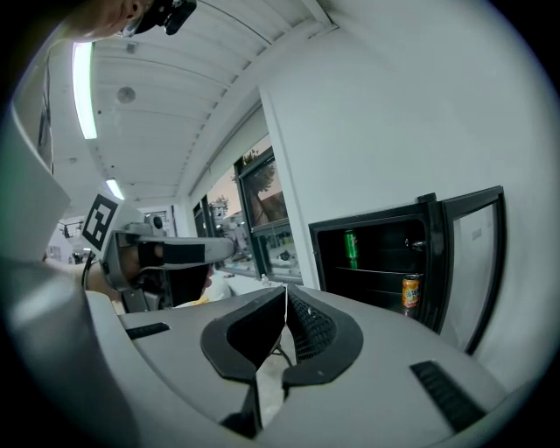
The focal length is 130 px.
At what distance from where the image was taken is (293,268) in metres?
1.45

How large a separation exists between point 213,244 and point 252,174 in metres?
1.58

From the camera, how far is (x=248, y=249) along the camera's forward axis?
6.168 ft

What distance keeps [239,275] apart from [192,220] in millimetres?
2164

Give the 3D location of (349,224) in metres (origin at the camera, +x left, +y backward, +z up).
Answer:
(-0.176, -0.343, -0.002)

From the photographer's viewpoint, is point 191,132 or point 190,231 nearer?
point 191,132

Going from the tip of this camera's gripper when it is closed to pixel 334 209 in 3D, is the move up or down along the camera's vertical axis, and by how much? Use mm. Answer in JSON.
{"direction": "up", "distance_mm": 134}

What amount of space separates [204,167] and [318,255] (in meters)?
2.67

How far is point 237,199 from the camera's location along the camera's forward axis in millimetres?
1792

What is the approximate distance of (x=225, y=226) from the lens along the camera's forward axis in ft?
7.13

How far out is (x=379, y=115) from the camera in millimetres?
484

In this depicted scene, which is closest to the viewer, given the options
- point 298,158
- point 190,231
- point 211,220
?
point 298,158

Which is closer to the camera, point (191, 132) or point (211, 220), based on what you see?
point (191, 132)

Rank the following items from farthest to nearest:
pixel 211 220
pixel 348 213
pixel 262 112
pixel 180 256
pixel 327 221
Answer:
pixel 211 220
pixel 262 112
pixel 348 213
pixel 327 221
pixel 180 256

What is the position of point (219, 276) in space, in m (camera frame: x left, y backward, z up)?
(1.051, -1.894, -0.848)

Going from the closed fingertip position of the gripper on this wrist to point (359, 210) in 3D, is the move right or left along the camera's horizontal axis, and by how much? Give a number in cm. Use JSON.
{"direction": "right", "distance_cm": 39.8}

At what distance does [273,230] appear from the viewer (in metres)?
1.44

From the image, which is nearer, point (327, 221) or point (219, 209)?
point (327, 221)

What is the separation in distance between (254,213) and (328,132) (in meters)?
1.22

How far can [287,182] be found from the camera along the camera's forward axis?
91.1 centimetres

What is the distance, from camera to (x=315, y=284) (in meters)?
0.87

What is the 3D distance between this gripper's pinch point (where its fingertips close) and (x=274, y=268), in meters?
1.64

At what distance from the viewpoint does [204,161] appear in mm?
2058

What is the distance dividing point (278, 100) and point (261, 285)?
190.9 centimetres

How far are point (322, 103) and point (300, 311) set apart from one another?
3.397 feet

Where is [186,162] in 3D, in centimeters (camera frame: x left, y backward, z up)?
(204.7, -223.6, 127.5)

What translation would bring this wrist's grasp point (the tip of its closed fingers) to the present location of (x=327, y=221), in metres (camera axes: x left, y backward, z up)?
(-0.139, -0.297, 0.059)
